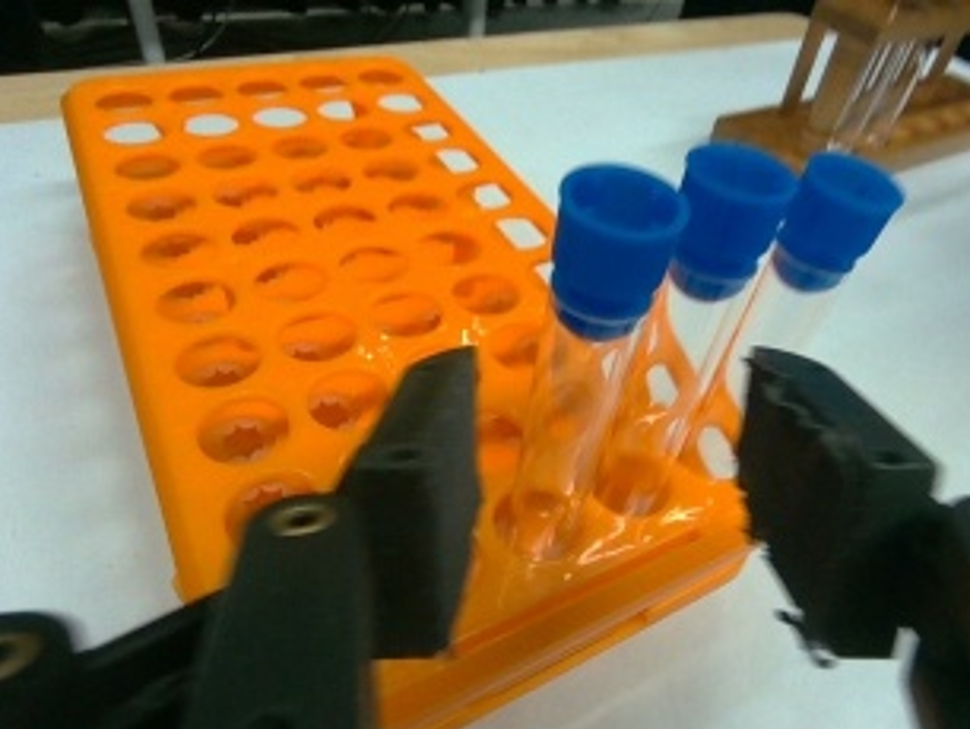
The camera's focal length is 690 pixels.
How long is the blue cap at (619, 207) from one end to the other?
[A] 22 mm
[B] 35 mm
[A] 22 mm
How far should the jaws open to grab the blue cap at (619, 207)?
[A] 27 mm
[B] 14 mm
[B] 14 mm
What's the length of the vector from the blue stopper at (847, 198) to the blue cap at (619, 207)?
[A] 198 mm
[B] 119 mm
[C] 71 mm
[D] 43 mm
[D] 43 mm
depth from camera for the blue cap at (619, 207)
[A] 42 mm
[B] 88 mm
[B] 88 mm
